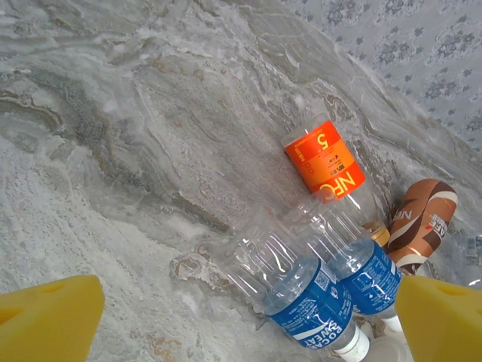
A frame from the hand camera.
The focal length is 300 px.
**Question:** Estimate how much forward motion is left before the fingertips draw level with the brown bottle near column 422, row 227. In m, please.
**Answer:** 0.219

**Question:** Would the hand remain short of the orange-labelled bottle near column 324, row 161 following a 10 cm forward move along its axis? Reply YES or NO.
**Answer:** YES.

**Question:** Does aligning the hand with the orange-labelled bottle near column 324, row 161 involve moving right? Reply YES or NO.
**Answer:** YES.

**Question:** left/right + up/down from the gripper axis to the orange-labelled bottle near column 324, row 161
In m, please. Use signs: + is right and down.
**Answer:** (0.078, 0.041)

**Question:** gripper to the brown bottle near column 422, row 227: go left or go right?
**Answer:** right

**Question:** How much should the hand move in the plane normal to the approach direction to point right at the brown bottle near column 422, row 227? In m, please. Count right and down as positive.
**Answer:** (0.203, 0.124)

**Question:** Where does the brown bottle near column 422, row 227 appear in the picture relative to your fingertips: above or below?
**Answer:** Above.

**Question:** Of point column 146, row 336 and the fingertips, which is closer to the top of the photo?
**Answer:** The fingertips.

